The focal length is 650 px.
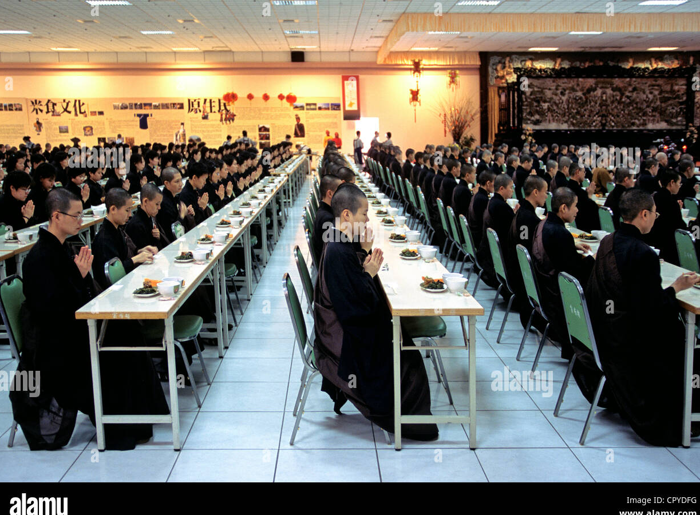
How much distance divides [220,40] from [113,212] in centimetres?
1529

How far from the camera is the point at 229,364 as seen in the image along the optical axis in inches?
192

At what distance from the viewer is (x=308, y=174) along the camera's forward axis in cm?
2188

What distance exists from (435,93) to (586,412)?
1974 centimetres

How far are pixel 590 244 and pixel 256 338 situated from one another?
2842 millimetres

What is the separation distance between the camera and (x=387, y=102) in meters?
22.6

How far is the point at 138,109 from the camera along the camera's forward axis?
21928mm

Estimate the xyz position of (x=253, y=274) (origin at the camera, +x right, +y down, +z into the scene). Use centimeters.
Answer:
(-117, 21, 788)

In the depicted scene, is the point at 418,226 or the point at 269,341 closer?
the point at 269,341

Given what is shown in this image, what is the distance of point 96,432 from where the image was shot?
12.3 feet

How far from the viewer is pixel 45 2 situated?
40.6 feet

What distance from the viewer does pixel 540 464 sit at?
3306 mm

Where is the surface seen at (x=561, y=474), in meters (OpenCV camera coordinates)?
(1.05, 1.08, 3.22)

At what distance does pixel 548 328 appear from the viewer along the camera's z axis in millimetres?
4601

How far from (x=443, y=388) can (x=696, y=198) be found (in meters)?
5.31

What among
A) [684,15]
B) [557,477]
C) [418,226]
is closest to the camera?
[557,477]

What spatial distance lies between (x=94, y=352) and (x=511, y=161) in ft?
28.1

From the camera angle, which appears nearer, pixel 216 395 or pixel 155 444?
pixel 155 444

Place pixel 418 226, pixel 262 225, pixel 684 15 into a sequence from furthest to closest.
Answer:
1. pixel 684 15
2. pixel 418 226
3. pixel 262 225

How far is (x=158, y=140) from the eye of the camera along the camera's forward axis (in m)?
22.2

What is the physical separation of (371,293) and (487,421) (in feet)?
3.66

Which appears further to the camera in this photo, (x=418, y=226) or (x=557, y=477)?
(x=418, y=226)

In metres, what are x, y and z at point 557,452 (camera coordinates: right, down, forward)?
(1.10, 1.04, 3.44)
